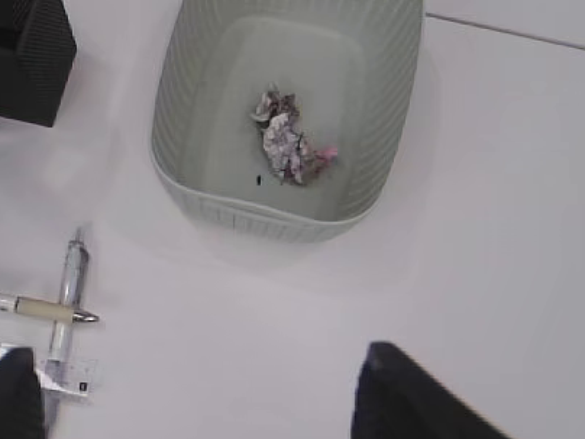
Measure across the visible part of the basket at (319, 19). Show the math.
Physical span: about 15.9 cm
Edge pixels: (169, 45), (408, 102)
Apparent span = sqrt((408 - 169)^2 + (102 - 45)^2) = 246 px
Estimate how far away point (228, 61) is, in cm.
55.3
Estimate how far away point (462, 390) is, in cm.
47.6
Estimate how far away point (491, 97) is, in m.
0.546
